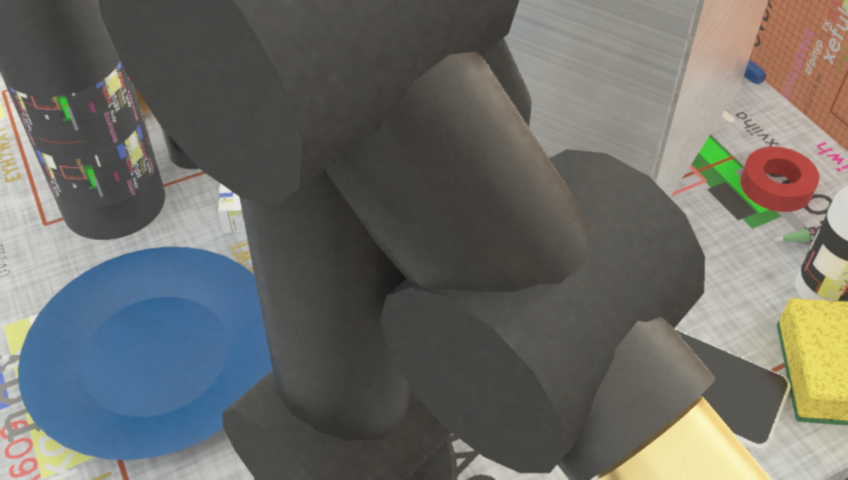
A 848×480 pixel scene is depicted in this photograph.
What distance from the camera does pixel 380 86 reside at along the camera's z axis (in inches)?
11.62

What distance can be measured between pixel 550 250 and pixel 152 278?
1.508 feet

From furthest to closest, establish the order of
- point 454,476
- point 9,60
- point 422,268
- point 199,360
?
point 199,360
point 9,60
point 454,476
point 422,268

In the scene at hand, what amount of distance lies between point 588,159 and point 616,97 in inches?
10.88

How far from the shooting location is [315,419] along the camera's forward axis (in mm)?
481

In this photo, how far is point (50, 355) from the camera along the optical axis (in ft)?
2.253

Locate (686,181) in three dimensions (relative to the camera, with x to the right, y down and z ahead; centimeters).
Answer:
(23.4, -5.2, 82.4)

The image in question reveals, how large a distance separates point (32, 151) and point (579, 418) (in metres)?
0.656

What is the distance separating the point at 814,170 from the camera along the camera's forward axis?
80.6 centimetres

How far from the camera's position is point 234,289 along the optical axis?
0.727 metres

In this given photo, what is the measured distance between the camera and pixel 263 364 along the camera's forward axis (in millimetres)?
677

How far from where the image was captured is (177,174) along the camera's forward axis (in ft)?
2.722

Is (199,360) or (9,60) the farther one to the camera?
(199,360)

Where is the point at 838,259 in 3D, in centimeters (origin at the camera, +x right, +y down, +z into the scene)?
(30.8, 1.4, 68.8)

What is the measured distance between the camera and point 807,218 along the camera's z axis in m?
0.795

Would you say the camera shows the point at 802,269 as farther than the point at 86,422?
Yes

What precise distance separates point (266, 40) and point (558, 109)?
1.572 ft
